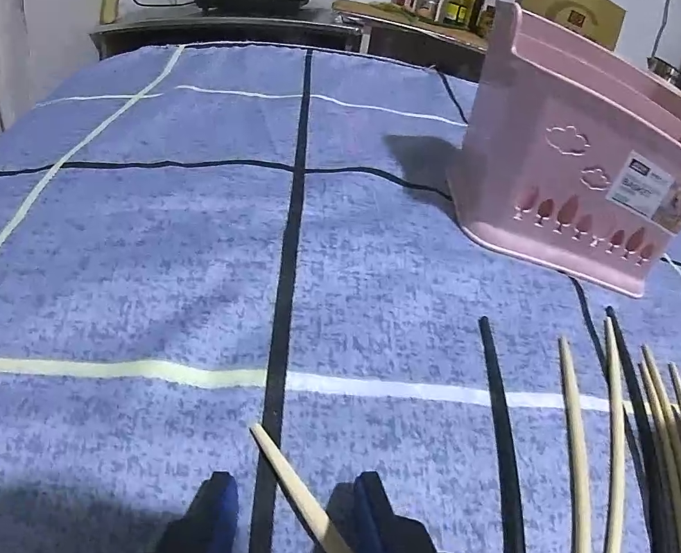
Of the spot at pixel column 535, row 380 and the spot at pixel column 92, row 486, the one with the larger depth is the spot at pixel column 535, row 380.
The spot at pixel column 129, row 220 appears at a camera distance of 197 mm.
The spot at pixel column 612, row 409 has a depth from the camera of 162 mm.
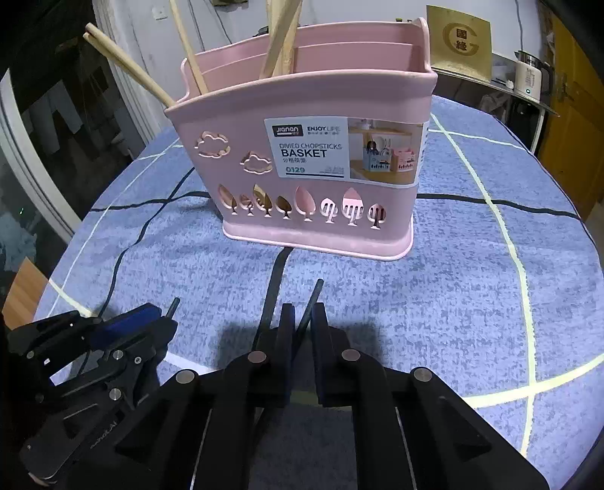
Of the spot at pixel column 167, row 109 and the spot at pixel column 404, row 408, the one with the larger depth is the spot at pixel column 167, row 109.
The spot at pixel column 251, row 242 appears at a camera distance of 165 mm.
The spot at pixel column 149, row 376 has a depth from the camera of 113 mm.
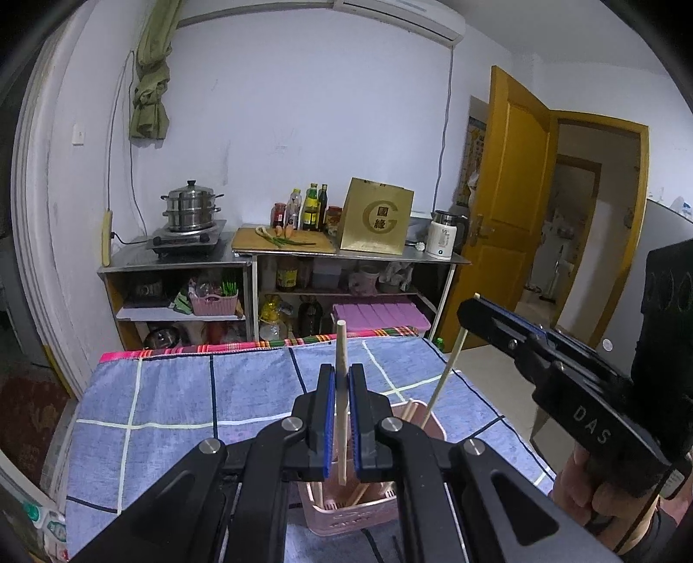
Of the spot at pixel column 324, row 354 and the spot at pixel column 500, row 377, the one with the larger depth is the spot at pixel column 500, row 377.
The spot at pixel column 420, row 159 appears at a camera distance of 1446 mm.
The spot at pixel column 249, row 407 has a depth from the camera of 396 mm.
